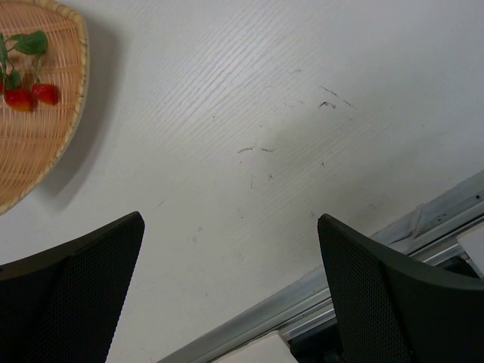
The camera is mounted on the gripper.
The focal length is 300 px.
is the green leaf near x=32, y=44 too wide for a gripper opening of 0.009 m?
1. No
2. Yes
2. Yes
which way should the green leaf move sideways to be horizontally centered in the image? choose one please.
1. right
2. left
1. right
what sideways direction should the fruit bowl near x=35, y=136 move in to be centred in the image horizontally?
1. left
2. right
2. right
Judging by the image, which way, down or up, should the green leaf go to reach the fruit bowl near x=35, y=136?
1. down
2. up
1. down
